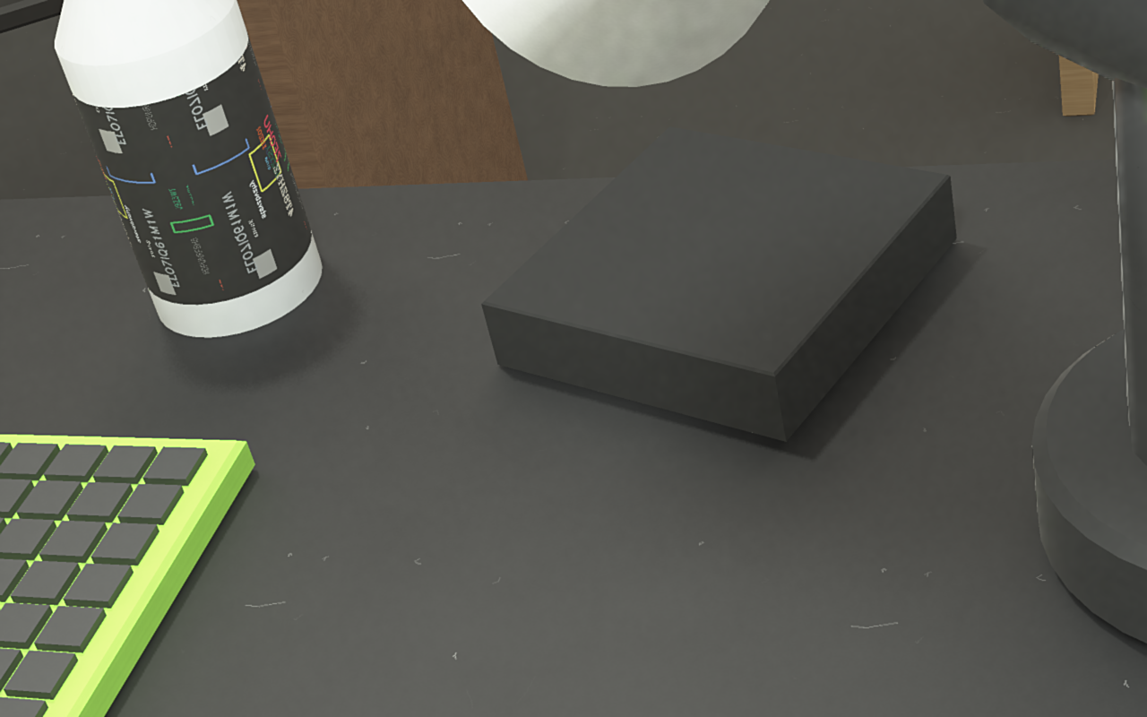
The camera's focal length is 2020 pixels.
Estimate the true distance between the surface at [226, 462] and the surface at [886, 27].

Approximately 2.291 m

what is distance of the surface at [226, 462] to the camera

Approximately 0.666 m

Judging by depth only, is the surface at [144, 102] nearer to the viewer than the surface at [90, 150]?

Yes

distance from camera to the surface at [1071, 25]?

Approximately 0.471 m

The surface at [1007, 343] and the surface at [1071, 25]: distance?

Approximately 0.201 m

